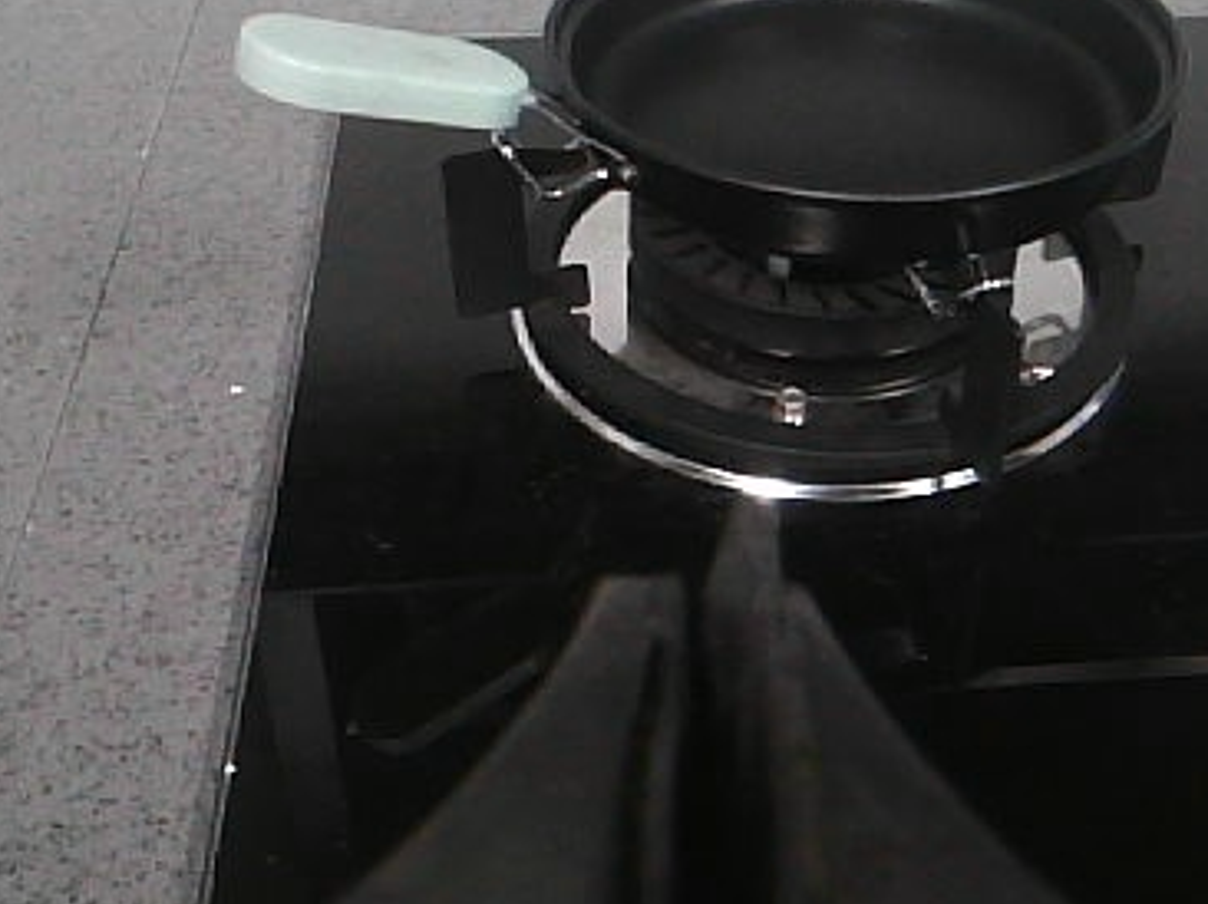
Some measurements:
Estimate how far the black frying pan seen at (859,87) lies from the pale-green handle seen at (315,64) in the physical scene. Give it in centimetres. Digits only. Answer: 17.6
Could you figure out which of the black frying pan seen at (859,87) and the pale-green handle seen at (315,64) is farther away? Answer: black frying pan
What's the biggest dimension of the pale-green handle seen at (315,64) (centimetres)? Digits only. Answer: 6.2
